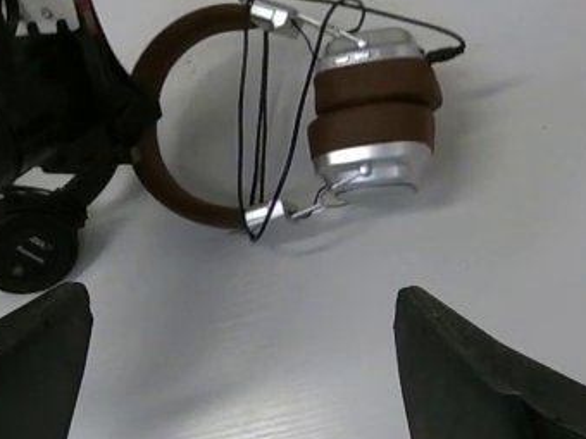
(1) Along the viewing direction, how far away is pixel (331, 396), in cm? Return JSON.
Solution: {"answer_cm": 41}
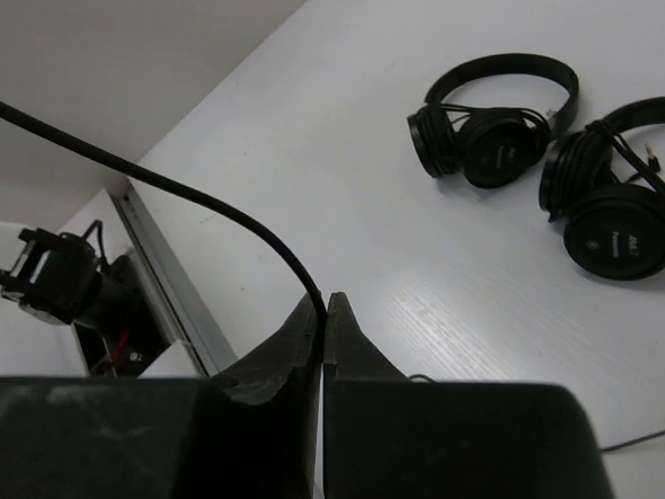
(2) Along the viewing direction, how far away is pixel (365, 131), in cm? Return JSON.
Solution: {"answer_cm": 53}
